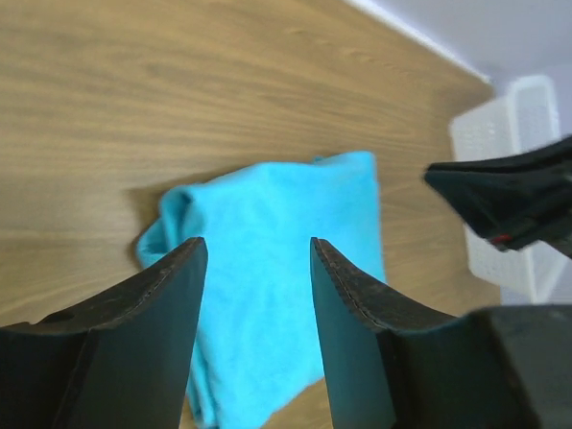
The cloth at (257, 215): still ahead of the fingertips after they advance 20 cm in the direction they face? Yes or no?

no

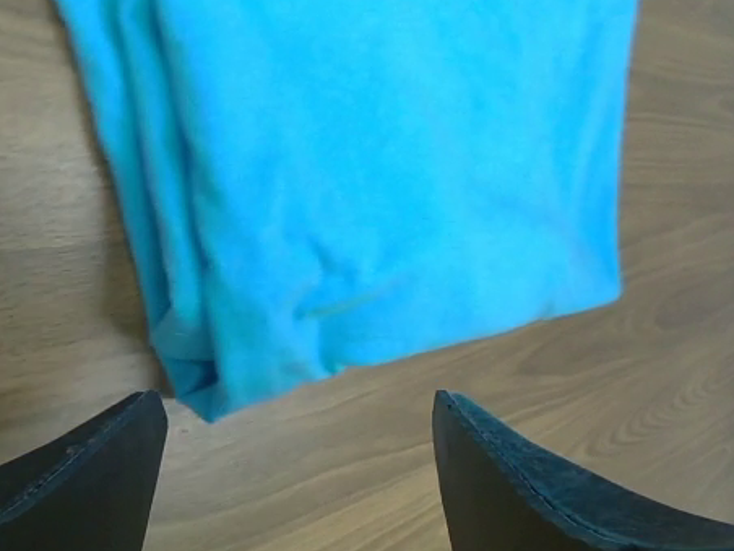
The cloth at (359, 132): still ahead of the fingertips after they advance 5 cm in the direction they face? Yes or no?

yes

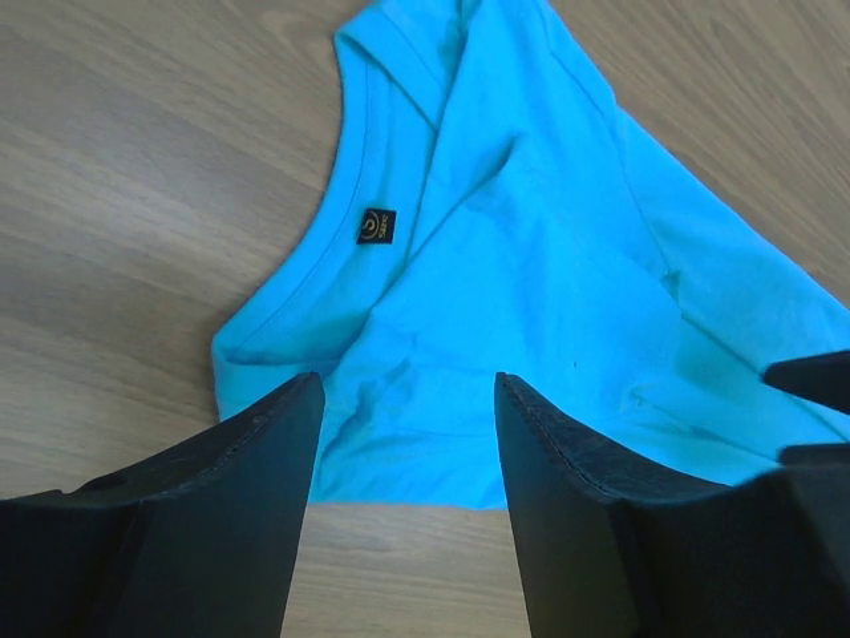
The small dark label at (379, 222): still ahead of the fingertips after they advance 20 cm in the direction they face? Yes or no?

no

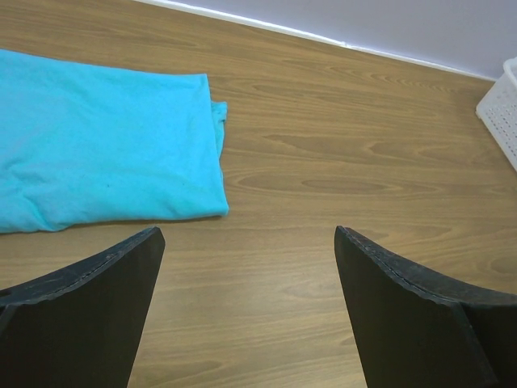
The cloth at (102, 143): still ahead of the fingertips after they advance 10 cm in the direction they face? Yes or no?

yes

